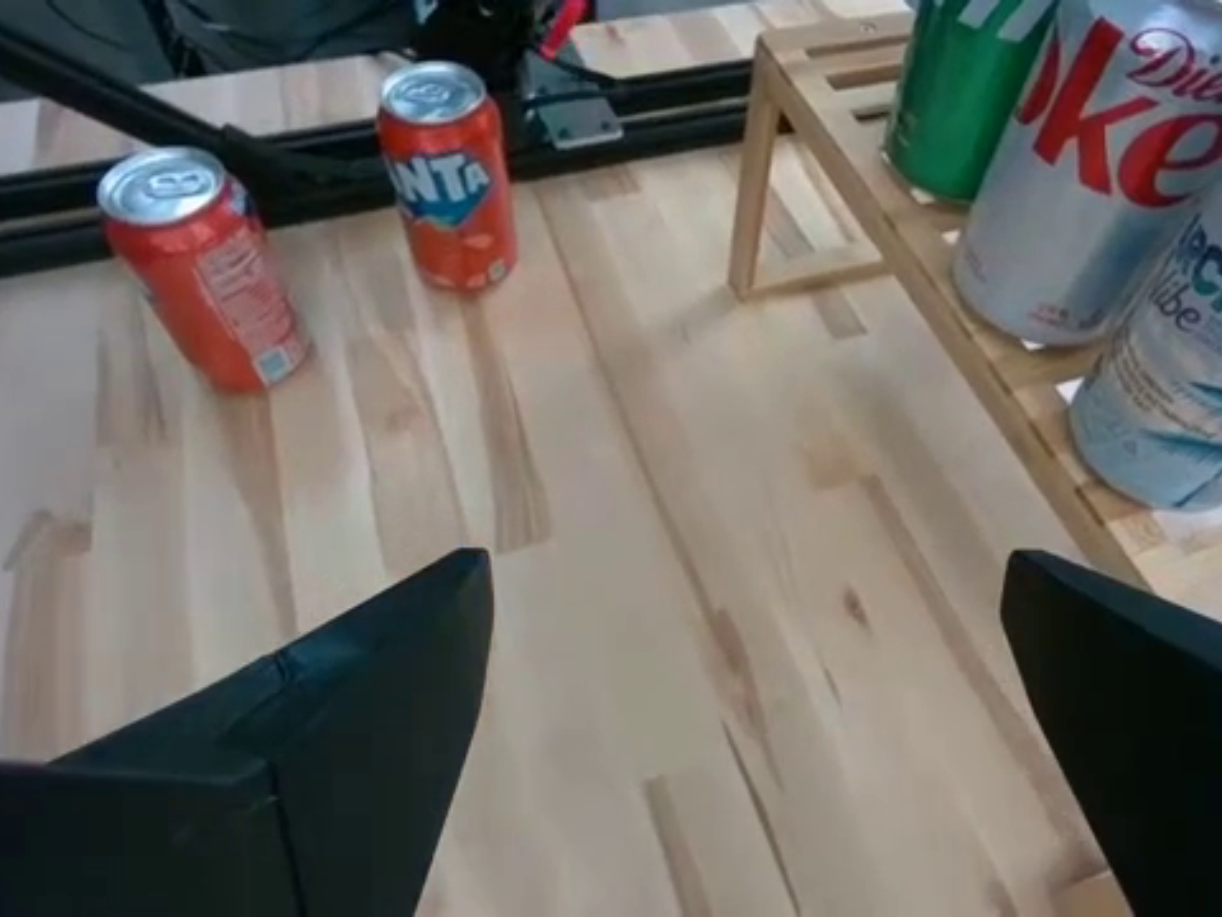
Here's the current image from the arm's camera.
Between the silver cola can at 1159,77 and the orange can at 439,131, the one that lies farther from the camera is the orange can.
In real life, the orange can at 439,131 is about twelve centimetres long.
The orange can at 439,131 is roughly six centimetres across.
